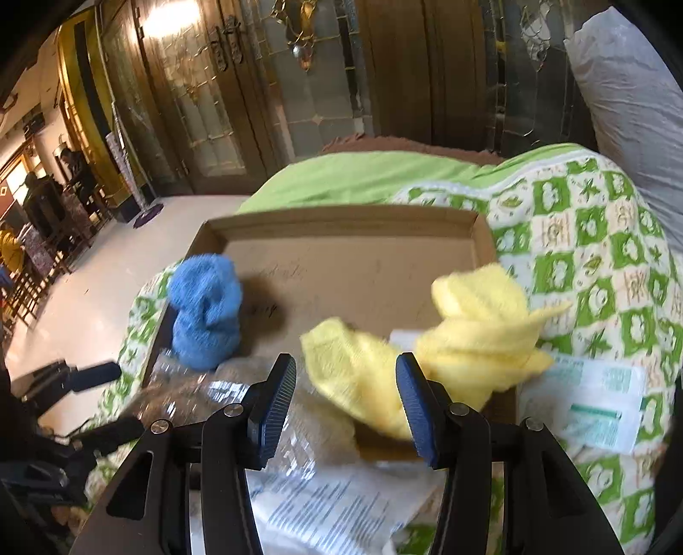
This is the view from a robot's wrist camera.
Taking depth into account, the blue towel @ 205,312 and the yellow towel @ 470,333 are 18 centimeters apart.
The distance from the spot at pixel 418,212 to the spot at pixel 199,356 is 22 centimeters.
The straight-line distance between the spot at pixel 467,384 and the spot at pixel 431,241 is 15 centimeters.
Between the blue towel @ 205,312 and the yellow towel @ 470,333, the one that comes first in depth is the yellow towel.
